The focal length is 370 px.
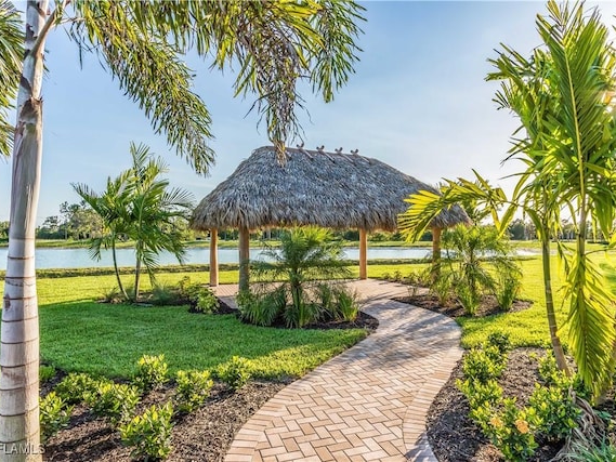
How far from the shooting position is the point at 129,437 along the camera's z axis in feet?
8.63

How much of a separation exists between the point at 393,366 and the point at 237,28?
418cm

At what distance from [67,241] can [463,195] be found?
3881 centimetres

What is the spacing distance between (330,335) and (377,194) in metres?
6.84

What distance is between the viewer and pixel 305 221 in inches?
413

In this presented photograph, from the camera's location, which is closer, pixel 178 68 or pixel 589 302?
pixel 589 302

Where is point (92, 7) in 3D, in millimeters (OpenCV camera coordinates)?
(-1508, -1569, 2664)

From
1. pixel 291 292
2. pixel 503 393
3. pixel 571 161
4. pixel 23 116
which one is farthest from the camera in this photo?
pixel 291 292

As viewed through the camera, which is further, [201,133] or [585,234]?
[201,133]

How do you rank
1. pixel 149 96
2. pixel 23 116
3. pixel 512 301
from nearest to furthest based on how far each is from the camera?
pixel 23 116 < pixel 149 96 < pixel 512 301

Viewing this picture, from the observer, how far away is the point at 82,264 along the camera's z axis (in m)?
19.1

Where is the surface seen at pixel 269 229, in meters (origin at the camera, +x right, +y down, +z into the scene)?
(-1.10, -0.03, 10.61)

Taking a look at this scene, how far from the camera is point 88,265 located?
1868cm

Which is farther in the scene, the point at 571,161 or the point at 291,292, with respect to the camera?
the point at 291,292

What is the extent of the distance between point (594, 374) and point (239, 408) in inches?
116

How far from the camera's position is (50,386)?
161 inches

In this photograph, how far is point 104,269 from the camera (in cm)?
1665

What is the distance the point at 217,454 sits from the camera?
2.81m

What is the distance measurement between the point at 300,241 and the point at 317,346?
218 cm

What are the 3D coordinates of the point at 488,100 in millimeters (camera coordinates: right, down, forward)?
(1983, -1436, 4062)

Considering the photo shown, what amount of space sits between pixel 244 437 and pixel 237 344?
269cm

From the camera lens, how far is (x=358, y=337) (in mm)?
6117

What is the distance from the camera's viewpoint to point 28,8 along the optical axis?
2.43 meters
